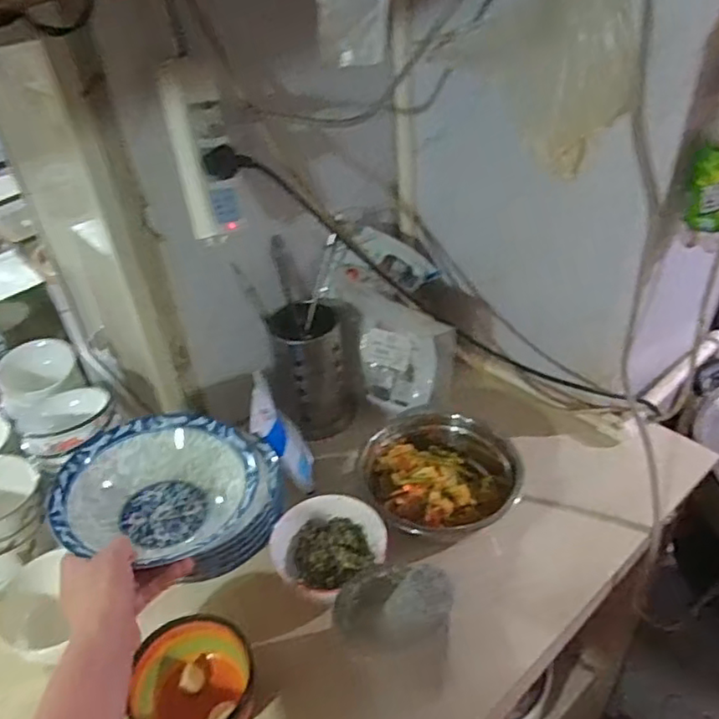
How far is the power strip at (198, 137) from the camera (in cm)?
63.5
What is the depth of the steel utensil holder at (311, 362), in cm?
88.6
